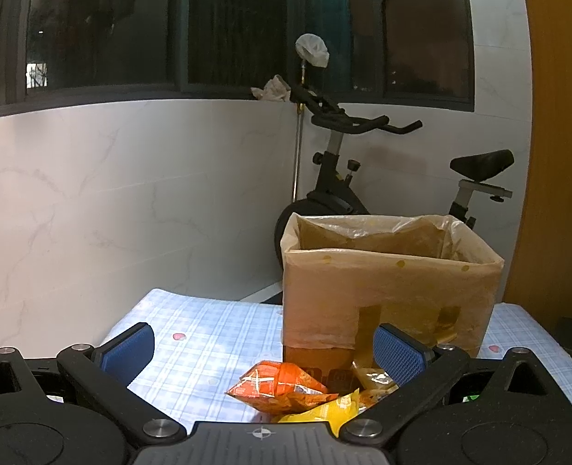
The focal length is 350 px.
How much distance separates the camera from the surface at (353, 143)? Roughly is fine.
1578 millimeters
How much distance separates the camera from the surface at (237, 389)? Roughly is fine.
362 millimeters
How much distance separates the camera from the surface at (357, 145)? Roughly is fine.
1573 millimeters
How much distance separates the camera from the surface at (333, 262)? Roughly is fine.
382 millimeters
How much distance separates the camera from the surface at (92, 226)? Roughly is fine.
1021 millimeters
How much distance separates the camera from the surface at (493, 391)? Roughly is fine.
66 millimeters
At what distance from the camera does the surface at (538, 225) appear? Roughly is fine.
658 millimeters
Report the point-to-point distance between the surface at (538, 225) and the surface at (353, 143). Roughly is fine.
1043 millimeters
